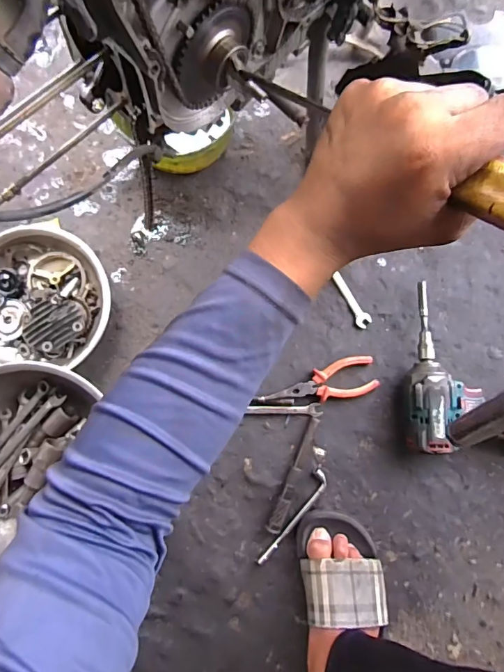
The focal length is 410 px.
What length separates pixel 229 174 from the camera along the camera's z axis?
0.621 meters

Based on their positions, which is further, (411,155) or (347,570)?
(347,570)

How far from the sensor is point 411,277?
0.608 meters

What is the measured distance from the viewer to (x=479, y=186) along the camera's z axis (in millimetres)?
195

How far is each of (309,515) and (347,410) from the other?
0.512 ft

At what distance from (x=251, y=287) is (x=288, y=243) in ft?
0.111

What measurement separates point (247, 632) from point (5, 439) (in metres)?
0.427

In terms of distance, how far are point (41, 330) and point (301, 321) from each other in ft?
1.202

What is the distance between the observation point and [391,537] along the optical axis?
58.6 cm

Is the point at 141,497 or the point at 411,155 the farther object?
the point at 141,497

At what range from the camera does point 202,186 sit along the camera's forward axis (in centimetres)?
62.0

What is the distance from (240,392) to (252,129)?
511 mm

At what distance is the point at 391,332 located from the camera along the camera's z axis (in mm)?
602

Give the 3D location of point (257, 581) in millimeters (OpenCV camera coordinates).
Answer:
(8, 348, 583)

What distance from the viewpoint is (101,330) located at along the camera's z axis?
57.1 cm

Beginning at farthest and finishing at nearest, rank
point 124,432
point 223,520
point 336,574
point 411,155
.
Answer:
point 223,520, point 336,574, point 124,432, point 411,155

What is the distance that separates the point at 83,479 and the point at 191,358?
9.3 centimetres

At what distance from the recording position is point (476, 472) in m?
0.587

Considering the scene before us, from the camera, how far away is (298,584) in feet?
1.903

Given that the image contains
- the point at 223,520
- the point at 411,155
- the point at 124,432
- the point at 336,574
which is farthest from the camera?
the point at 223,520

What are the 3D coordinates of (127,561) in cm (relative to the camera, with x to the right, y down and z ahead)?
(-7.1, 12.9, 23.4)

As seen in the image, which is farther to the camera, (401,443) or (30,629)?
(401,443)

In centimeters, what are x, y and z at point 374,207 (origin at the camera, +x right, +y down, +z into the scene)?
(6.3, -6.5, 20.9)
